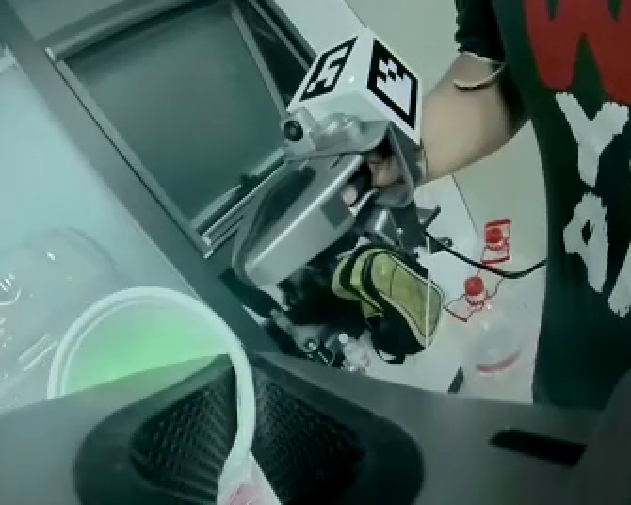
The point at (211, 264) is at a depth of 79.2 centimeters.
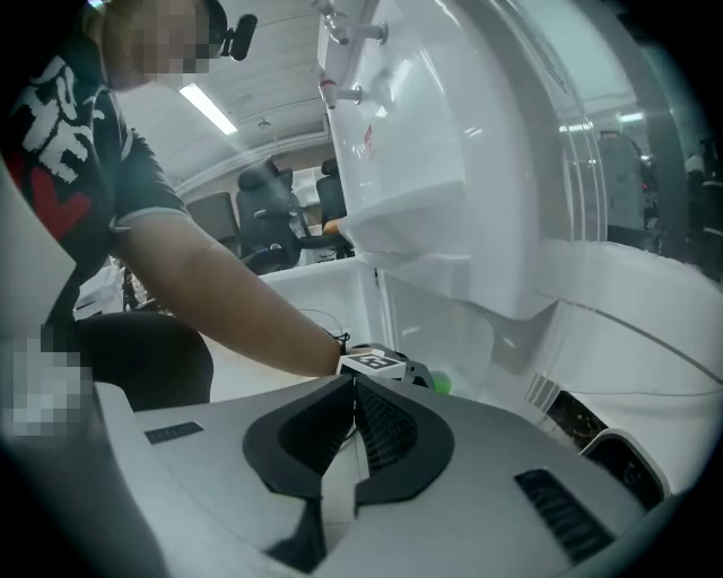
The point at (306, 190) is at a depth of 291.6 centimeters.
